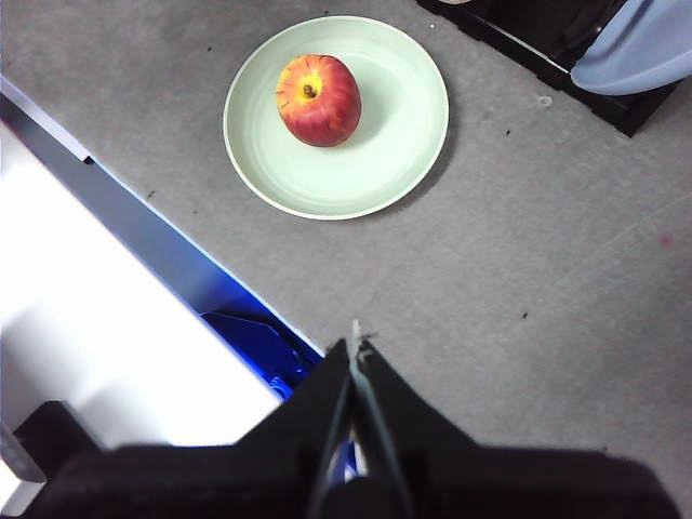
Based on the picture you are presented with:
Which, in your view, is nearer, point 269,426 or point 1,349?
point 269,426

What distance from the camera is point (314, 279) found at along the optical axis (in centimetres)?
41.8

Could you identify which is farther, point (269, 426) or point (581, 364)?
point (581, 364)

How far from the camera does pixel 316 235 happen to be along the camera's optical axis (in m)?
0.428

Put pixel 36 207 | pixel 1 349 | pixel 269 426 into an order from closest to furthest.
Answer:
pixel 269 426 < pixel 1 349 < pixel 36 207

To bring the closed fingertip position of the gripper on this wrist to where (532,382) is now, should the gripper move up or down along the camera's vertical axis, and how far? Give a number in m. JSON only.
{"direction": "down", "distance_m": 0.072}

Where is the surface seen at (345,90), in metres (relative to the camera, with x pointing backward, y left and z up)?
(-0.386, 0.007, 0.133)

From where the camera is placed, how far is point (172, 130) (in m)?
0.463

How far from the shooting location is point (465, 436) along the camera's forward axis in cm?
8.4

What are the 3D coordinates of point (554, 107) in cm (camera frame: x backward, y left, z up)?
(-44.2, -18.0, 13.6)

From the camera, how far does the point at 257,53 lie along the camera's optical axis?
1.471 feet

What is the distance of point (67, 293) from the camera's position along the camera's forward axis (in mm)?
420

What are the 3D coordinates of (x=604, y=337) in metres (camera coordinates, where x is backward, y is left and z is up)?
(-0.389, -0.199, -0.063)

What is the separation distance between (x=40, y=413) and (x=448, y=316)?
32.9 centimetres

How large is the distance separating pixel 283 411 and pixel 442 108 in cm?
38.7

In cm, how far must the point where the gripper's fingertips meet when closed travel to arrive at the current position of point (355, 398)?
2.3

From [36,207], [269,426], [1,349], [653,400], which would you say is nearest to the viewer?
[269,426]

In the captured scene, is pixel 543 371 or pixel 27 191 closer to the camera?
pixel 543 371

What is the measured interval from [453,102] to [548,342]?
0.229 meters

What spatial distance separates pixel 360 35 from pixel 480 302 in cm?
26.9

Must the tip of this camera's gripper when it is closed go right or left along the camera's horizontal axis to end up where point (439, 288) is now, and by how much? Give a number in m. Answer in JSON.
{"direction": "right", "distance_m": 0.072}

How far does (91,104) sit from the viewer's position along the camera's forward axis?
1.558 feet

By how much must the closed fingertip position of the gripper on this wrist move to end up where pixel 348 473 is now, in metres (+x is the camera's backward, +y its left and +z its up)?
(-0.039, 0.002, -0.050)

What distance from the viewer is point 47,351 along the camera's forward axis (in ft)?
1.338

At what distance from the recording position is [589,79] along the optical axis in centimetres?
40.0

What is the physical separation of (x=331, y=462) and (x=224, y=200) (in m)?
0.377

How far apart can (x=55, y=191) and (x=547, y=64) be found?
1.501 feet
